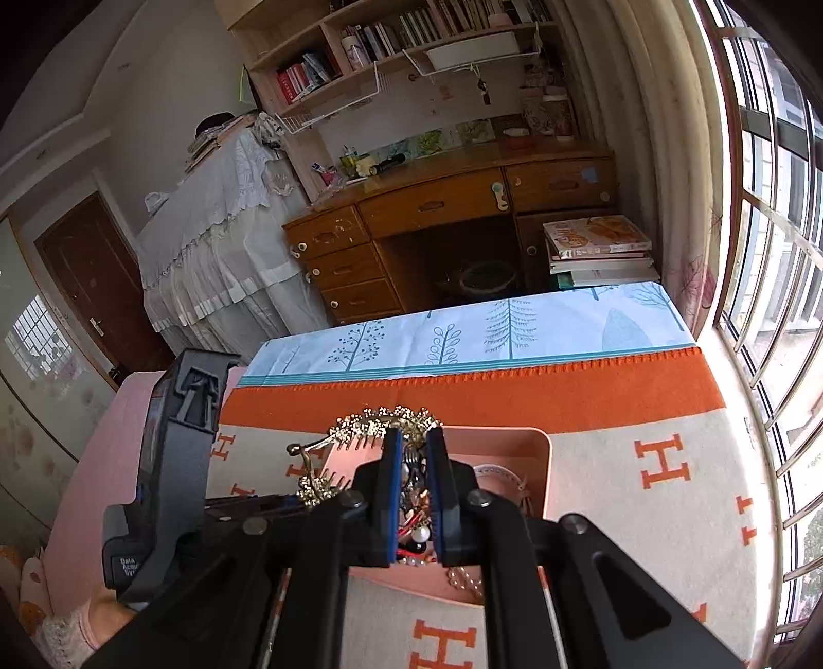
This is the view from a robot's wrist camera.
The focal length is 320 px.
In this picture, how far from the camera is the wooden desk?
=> 1089mm
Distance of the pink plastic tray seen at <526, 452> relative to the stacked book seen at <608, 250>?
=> 578mm
